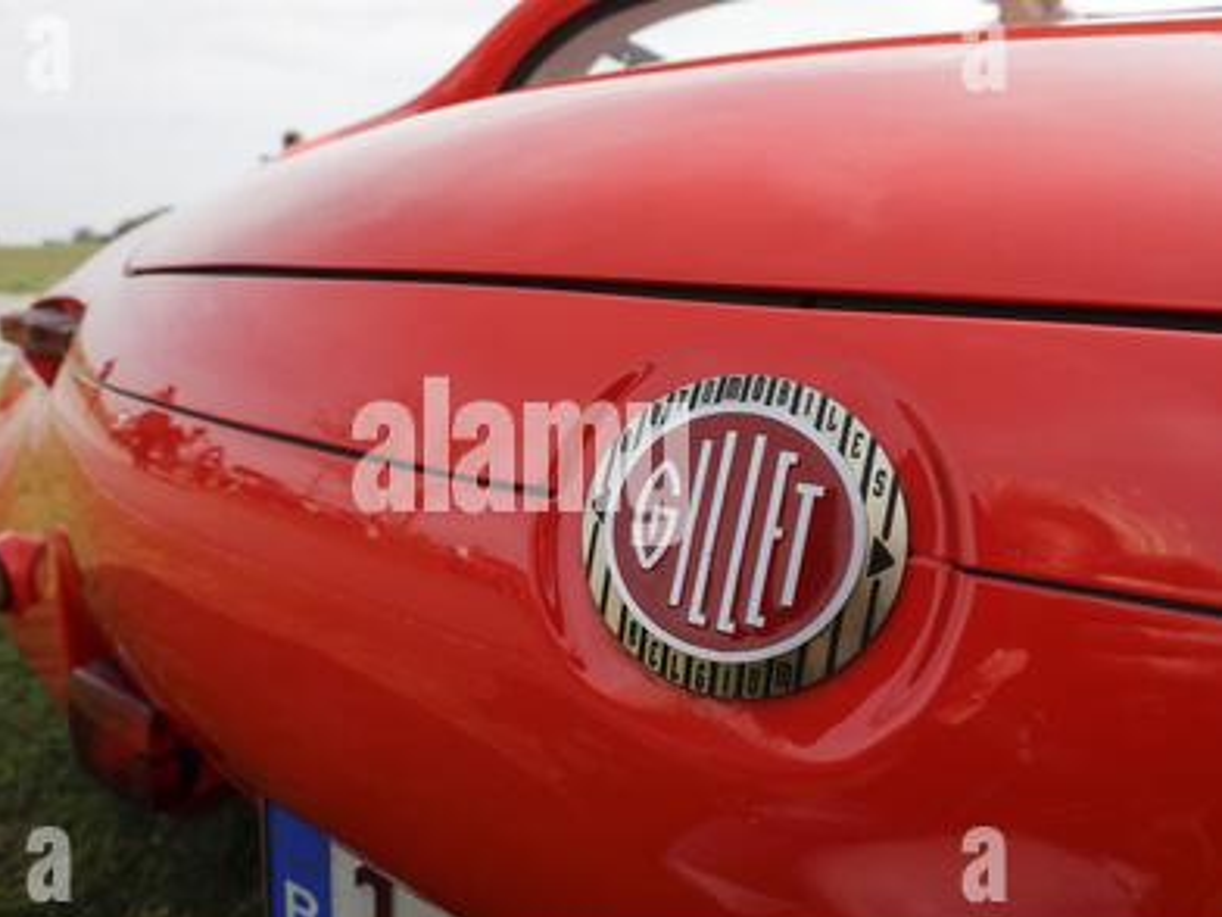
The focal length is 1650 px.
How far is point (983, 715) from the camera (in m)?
0.544
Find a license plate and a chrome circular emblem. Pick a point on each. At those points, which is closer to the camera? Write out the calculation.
License plate: at (338, 887), depth: about 75.3 cm
Chrome circular emblem: at (746, 538), depth: about 56.8 cm
Depths: 56.8 < 75.3
Answer: chrome circular emblem
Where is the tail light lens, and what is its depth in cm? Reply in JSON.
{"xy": [135, 743], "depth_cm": 82.2}
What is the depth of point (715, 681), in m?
0.574
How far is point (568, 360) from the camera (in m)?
0.632
